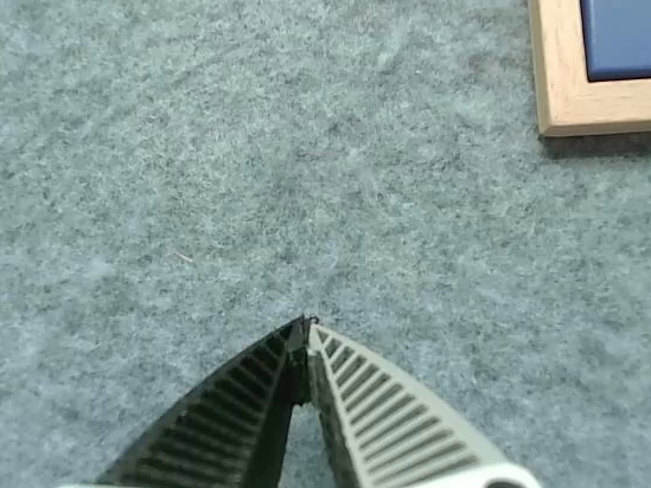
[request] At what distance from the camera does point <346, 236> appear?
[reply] Around 13.8 cm.
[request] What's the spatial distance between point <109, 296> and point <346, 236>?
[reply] Around 6.5 cm.
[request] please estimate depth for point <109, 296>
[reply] Around 14.2 cm.
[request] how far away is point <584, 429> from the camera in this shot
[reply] Around 12.7 cm.
